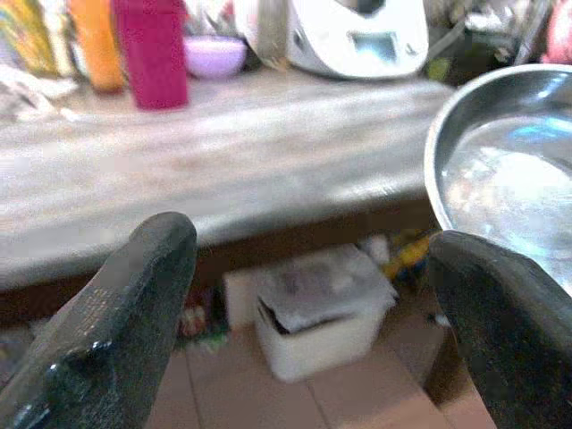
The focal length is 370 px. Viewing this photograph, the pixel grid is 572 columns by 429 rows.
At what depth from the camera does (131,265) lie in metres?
0.071

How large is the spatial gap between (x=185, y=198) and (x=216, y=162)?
70 millimetres

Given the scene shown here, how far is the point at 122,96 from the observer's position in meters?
0.539

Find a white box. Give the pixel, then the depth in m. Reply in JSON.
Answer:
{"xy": [316, 316], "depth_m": 0.800}

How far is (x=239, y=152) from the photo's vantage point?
39.3 centimetres

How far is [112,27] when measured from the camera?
1.678 feet

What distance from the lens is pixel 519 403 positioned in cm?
6.7

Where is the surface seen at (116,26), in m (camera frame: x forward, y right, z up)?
(0.454, -0.216, 0.236)

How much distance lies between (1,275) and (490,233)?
304 millimetres

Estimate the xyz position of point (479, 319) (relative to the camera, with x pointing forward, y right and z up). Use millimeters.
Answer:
(78, 41, -23)

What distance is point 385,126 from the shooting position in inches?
18.28

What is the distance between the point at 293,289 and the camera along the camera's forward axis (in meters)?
0.834

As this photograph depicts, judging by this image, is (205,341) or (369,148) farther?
(205,341)

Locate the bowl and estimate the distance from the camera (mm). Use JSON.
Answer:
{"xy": [500, 188], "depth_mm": 200}

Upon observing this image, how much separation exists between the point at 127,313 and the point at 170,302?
0.064ft

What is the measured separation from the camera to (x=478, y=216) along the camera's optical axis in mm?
194

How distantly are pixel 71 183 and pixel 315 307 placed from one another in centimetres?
58.4

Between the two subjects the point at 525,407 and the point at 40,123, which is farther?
the point at 40,123

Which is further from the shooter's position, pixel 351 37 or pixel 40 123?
pixel 351 37
